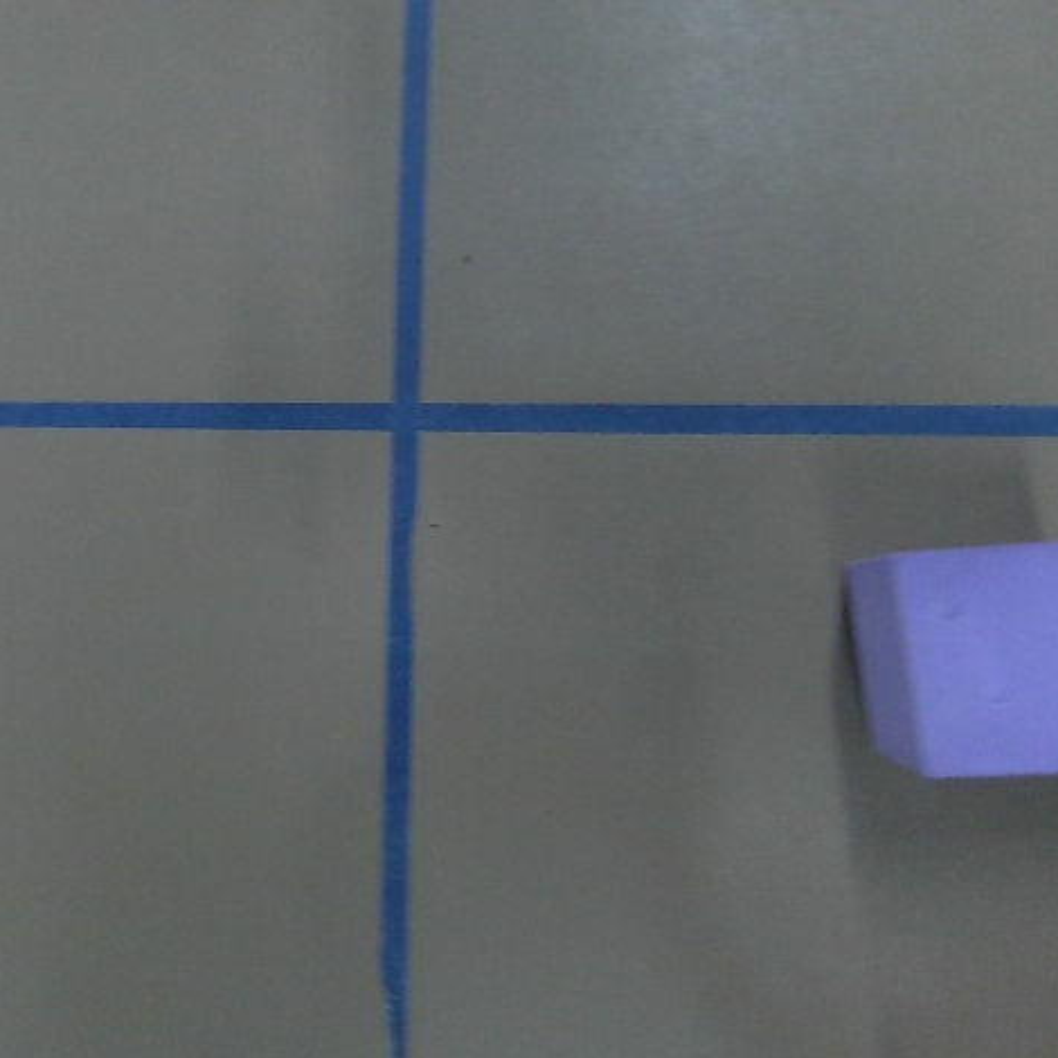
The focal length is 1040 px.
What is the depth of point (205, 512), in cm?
38.9
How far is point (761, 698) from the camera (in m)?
0.347
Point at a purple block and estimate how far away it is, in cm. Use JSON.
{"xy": [987, 642], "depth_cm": 28.1}
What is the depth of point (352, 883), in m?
0.370
